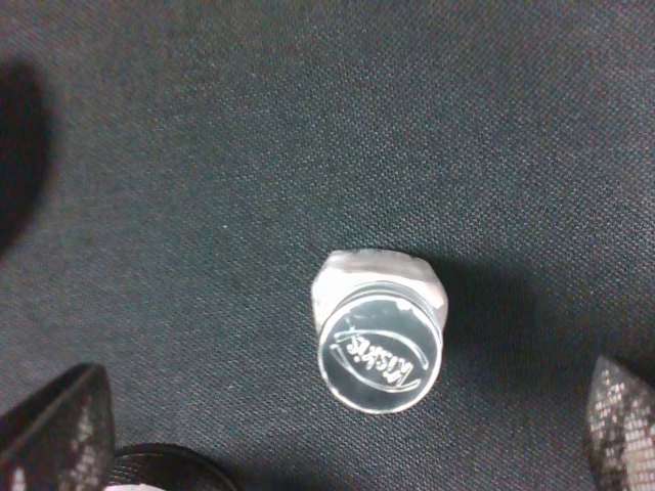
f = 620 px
In this image, is the surface at (83, 177) over 100 mm away from the camera? Answer: Yep
Taking depth into account, what's the distance between the surface at (3, 235) and the surface at (242, 131)? Give it in mm. A rough figure will do. Answer: 105
Where along the depth axis is the surface at (363, 428), counting from the camera? Give it in mm. A rough figure will do. Answer: 253
What is the distance between the camera and the surface at (533, 122)? Give it in mm. A rough figure will do. Answer: 237
what's the real distance the surface at (533, 122) to the surface at (572, 284)
Give it in mm. A rough figure will do. Answer: 64
